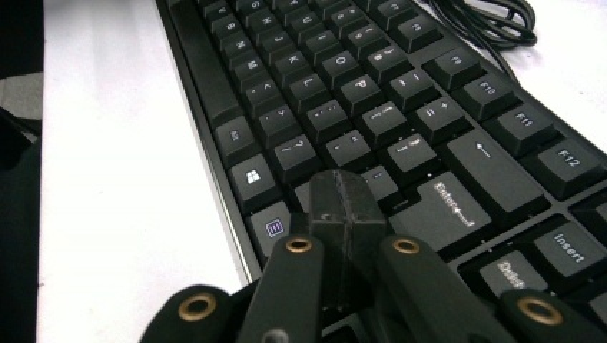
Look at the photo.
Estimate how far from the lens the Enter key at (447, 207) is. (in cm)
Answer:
~10.3 cm
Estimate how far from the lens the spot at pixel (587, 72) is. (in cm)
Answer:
~14.3 cm
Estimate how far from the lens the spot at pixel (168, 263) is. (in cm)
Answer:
~13.2 cm
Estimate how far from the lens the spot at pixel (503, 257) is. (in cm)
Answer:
~9.2 cm
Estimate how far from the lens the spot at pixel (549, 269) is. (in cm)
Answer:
~8.9 cm
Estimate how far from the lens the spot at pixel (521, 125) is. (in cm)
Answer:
~11.1 cm
